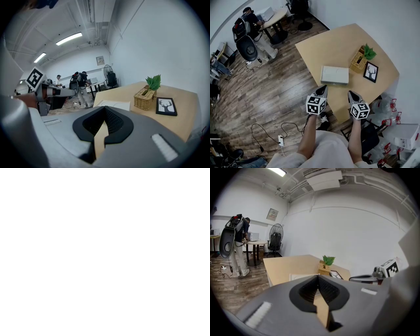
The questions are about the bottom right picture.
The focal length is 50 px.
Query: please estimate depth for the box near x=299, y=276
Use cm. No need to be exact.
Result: The photo places the box near x=299, y=276 at a depth of 32 centimetres.
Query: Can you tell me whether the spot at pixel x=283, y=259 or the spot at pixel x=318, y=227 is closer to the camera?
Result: Between the spot at pixel x=318, y=227 and the spot at pixel x=283, y=259, the nearer to the camera turns out to be the spot at pixel x=283, y=259.
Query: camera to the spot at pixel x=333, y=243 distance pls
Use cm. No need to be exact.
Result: The distance from the camera to the spot at pixel x=333, y=243 comes out to 101 centimetres.
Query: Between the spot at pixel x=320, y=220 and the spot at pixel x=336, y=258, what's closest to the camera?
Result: Depth-wise, of the spot at pixel x=320, y=220 and the spot at pixel x=336, y=258, the nearer is the spot at pixel x=336, y=258.
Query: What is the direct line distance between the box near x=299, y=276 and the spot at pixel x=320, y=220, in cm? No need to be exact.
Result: The box near x=299, y=276 and the spot at pixel x=320, y=220 sit about 133 centimetres from each other.
